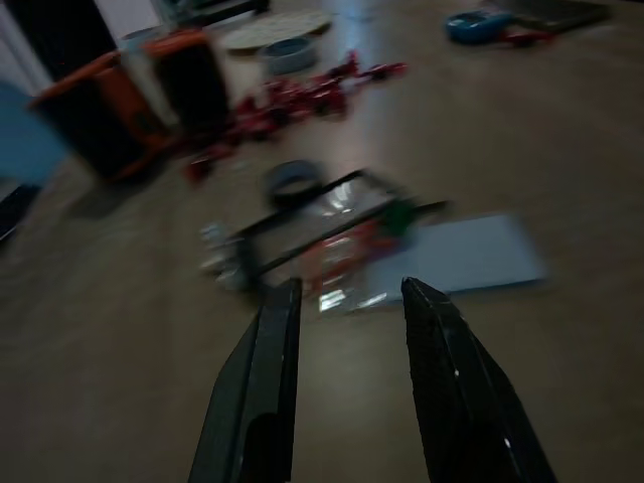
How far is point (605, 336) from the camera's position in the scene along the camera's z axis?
18.3 centimetres

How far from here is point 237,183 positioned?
345 millimetres

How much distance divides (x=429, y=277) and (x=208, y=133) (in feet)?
0.949

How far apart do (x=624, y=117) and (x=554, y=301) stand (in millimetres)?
194

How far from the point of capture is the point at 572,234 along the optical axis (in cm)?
23.0

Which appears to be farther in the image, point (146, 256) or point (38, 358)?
point (146, 256)

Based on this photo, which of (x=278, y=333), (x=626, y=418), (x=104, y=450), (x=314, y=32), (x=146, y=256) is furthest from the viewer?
(x=314, y=32)

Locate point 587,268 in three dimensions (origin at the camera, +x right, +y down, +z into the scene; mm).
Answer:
(134, 13, 212)

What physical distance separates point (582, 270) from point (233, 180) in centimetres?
26.1

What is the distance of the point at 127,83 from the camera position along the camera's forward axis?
0.366 meters

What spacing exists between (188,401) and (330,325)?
79mm

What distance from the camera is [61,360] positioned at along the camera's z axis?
0.235 metres

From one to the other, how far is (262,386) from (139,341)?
0.192 m

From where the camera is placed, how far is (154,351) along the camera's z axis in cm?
22.7

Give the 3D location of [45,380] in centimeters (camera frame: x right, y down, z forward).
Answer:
(-15.6, 7.7, 22.6)

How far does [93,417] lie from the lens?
0.203 m

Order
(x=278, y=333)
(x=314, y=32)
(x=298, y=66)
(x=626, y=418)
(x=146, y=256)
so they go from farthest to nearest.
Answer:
(x=314, y=32) > (x=298, y=66) > (x=146, y=256) > (x=626, y=418) > (x=278, y=333)

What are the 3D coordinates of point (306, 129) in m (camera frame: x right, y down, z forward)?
(-0.019, -0.109, 0.396)

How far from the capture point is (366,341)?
0.205 metres

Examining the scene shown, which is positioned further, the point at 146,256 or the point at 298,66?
the point at 298,66

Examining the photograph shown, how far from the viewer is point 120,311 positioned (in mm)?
256

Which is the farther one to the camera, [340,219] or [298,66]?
[298,66]

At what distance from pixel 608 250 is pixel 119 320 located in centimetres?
28.2
